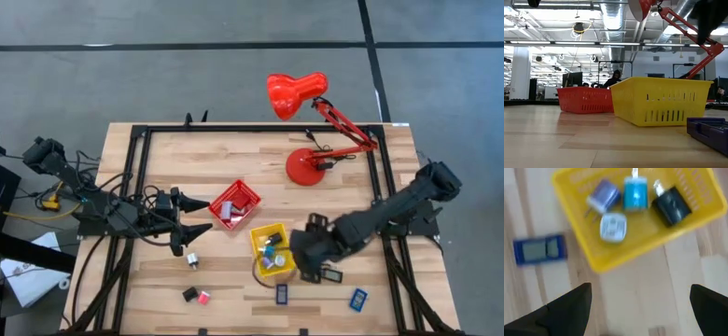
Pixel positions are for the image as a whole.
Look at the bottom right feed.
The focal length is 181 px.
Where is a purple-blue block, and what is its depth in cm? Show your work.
Location: (604, 195)
Endpoints: (595, 209), (614, 185)
Size in pixels = sqrt((614 - 595)^2 + (209 - 185)^2) = 31 px
Real size ≈ 3.7 cm
Depth = focal length * real size / size in pixels = 181 * 3.7 / 31 = 21.6 cm
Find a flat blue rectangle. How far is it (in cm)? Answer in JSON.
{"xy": [540, 248], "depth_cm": 23.5}
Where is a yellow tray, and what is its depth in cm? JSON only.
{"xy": [639, 230], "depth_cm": 23.9}
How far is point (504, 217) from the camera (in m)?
0.243
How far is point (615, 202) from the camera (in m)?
0.221
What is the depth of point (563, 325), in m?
0.069
